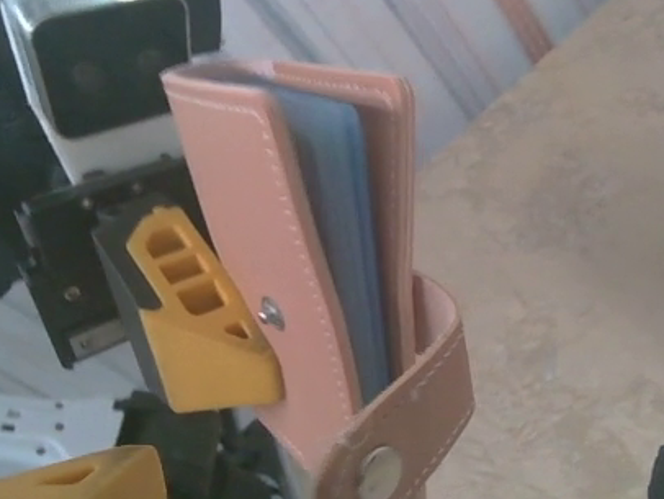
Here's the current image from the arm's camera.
Query: Is the blue-grey sheet at pixel [352, 223] or the surface at [321, 408] the nearer one? Answer in JSON.
Result: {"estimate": "blue-grey sheet at pixel [352, 223]"}
Query: How far is the surface at [326, 48] from where the picture was taken? [m] Answer in JSON.
Result: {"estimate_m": 0.704}
Query: I'd like the distance from the camera to the surface at [365, 260]. [m] Answer in JSON.
Result: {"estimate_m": 0.130}
Query: Is it the case that the surface at [496, 2] is closer to the camera than the surface at [383, 429]? Answer in JSON.
Result: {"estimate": false}
Query: Taking depth into account, what's the distance between the blue-grey sheet at pixel [352, 223] and the surface at [365, 260]? [m] Answer in JSON.
Result: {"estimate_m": 0.009}
